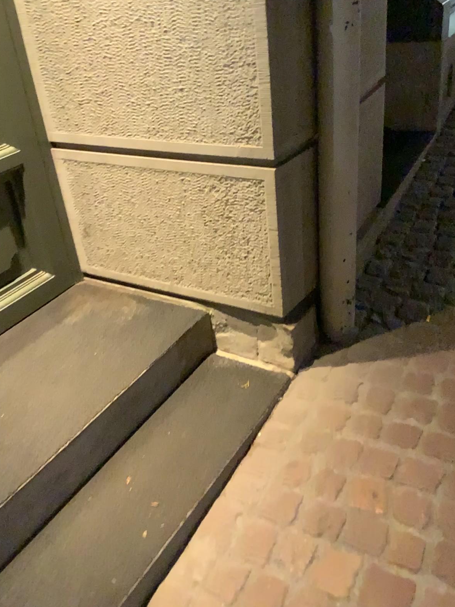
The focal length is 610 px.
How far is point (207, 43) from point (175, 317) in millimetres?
834

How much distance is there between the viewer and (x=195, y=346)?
193cm

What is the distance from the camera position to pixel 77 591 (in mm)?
1302

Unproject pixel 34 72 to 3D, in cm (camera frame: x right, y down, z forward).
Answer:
(-59, -71, 182)

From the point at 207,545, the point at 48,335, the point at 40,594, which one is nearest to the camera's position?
the point at 40,594

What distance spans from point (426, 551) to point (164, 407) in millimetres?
795

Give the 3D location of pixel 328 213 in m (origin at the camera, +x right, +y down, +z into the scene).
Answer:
(0.29, -0.26, 1.74)

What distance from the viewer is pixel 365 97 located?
1659 millimetres

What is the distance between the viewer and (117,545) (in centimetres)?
139

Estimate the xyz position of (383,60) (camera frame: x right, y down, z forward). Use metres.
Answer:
(0.75, -1.17, 2.94)

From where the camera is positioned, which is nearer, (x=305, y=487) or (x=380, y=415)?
(x=305, y=487)

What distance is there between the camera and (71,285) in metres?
2.14

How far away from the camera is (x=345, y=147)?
1643 millimetres

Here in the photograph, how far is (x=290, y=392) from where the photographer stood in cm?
183

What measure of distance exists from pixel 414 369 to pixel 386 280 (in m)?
0.46

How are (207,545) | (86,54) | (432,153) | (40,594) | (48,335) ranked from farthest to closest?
(432,153) > (48,335) > (86,54) > (207,545) > (40,594)

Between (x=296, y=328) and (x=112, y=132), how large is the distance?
32.0 inches

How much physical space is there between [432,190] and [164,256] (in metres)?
1.43

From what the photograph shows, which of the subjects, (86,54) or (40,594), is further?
(86,54)

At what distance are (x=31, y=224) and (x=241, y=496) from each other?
109cm

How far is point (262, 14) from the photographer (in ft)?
4.52

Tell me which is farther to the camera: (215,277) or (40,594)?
(215,277)

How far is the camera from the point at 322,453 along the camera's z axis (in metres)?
1.63
